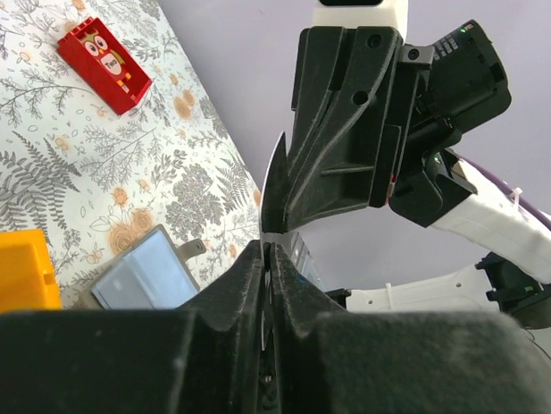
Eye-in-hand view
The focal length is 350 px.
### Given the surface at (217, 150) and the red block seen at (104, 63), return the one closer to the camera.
The red block seen at (104, 63), I think.

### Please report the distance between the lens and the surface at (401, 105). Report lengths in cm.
Somewhere near 20.8 cm.

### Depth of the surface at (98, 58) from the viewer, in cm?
The surface at (98, 58) sits about 41.1 cm away.

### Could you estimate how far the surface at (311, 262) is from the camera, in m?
Depth: 0.860 m.

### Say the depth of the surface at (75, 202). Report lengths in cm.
About 34.9 cm from the camera.

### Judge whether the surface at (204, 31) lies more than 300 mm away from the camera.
Yes.

